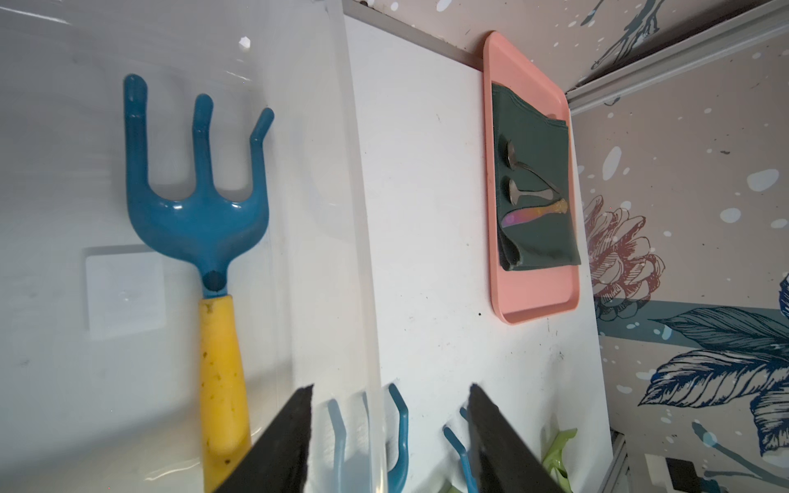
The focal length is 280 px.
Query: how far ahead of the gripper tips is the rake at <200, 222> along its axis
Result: 8.7 centimetres in the pointing direction.
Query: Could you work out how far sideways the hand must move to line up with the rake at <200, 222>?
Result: About 11.1 centimetres to the left.
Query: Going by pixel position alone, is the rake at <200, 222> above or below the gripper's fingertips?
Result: The rake at <200, 222> appears above the gripper's fingertips in the photo.
